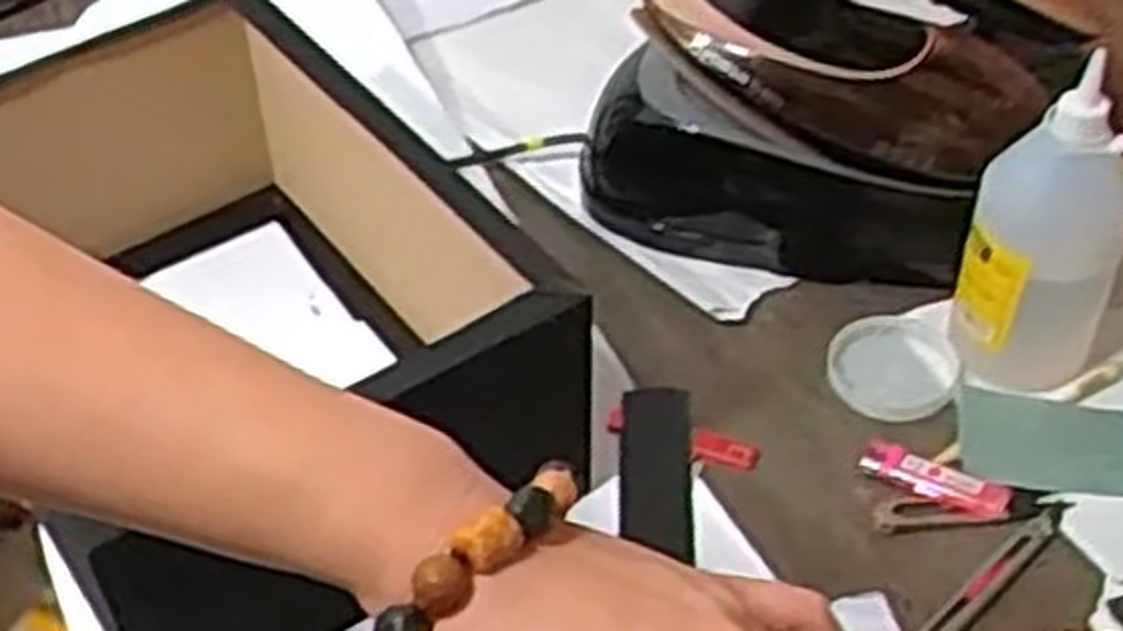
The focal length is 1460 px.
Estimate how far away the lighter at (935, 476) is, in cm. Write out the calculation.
Edge pixels: (861, 455), (1008, 513)
True span ≈ 8.4 cm
Apparent span = √((1008 − 861)² + (513 − 455)²) = 158 px
Distance = focal length × true span / apparent span = 1460 × 8.4 / 158 = 77.6 cm
